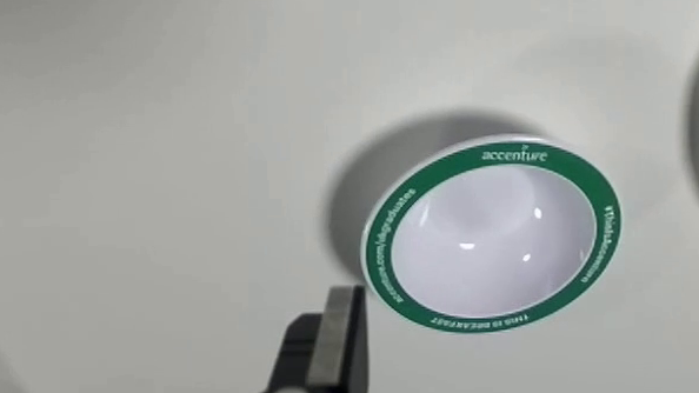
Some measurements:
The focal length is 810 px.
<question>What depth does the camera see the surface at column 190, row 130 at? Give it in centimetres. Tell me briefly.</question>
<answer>Close to 48.6 centimeters.</answer>
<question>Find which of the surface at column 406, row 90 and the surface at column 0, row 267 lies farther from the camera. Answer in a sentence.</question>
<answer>I'd go with the surface at column 0, row 267.</answer>
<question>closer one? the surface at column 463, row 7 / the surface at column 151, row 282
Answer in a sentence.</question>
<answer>The surface at column 463, row 7 is nearer the lens.</answer>
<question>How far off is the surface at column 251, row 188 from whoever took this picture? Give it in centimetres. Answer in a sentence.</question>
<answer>It's 51.6 centimeters away.</answer>
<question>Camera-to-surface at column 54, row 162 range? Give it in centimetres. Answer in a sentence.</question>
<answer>It's roughly 49.6 centimeters from the lens.</answer>
